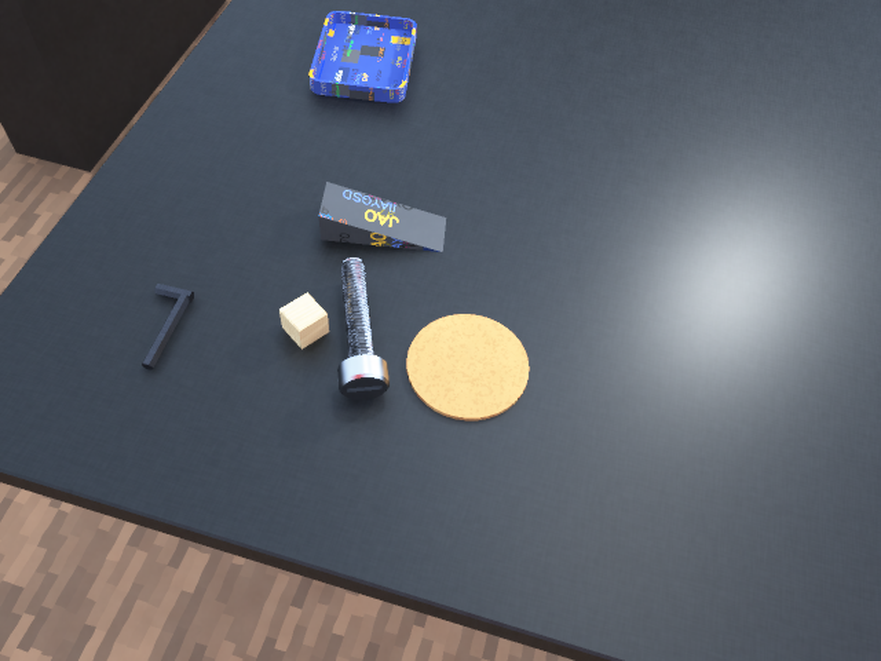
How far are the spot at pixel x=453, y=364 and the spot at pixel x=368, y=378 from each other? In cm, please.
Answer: 7.9
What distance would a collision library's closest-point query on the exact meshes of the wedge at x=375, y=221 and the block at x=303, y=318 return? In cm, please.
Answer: 7.9
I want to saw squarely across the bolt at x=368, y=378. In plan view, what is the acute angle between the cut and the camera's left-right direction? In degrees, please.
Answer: 13
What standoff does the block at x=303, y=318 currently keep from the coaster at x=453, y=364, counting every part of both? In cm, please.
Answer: 6.7
